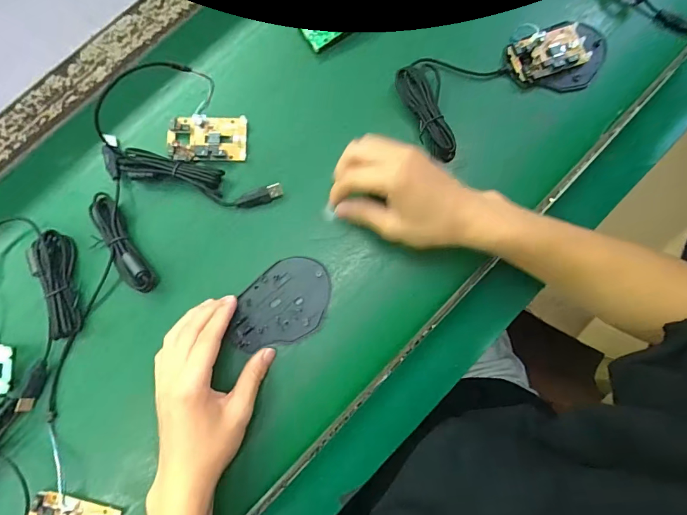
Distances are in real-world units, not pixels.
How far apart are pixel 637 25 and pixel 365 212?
415 millimetres

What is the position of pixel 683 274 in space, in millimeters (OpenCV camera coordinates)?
(277, 14, 324)

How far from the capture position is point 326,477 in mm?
367

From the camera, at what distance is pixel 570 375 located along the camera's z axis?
0.526 meters

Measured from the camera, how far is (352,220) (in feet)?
1.226

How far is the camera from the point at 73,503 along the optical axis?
0.356m

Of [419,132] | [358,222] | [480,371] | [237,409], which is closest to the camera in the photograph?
[237,409]

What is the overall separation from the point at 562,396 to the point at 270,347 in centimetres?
41.5

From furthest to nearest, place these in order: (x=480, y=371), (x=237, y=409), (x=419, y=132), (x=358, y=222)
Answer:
(x=480, y=371)
(x=419, y=132)
(x=358, y=222)
(x=237, y=409)

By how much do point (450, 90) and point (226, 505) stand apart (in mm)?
470

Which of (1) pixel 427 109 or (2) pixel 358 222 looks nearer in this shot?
(2) pixel 358 222

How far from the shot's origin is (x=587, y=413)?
284 mm

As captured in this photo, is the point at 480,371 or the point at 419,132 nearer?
the point at 419,132

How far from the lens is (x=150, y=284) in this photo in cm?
37.4

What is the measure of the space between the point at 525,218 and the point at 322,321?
0.207 metres

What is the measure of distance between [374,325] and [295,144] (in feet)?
0.671

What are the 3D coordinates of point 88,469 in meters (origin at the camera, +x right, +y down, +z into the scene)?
(-0.231, 0.192, 0.362)

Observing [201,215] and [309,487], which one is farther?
[201,215]

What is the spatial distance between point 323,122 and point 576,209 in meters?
0.278

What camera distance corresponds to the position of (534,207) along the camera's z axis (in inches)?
16.80

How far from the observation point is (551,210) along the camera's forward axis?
16.32 inches

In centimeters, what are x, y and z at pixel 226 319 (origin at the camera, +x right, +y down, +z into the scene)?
(-10.3, 5.5, 35.0)

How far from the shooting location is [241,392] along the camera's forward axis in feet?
1.130
